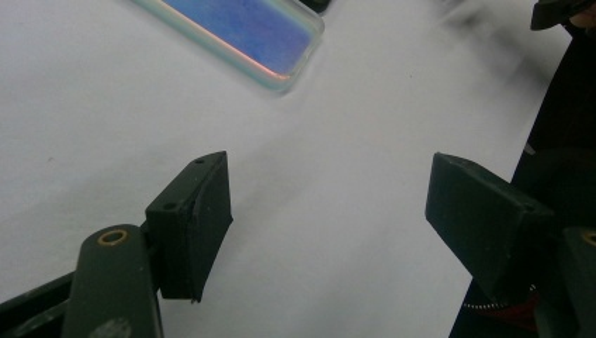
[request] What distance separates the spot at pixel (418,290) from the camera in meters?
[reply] 0.165 meters
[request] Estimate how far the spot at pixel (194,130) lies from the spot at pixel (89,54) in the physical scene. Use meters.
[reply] 0.059 meters
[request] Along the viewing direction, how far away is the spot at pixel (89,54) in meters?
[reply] 0.141 meters
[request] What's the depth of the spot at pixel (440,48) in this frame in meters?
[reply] 0.275 meters
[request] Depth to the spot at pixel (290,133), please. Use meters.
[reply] 0.171 meters
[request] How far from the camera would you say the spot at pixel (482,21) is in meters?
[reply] 0.334 meters
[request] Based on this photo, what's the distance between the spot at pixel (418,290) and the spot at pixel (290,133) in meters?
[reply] 0.111 meters
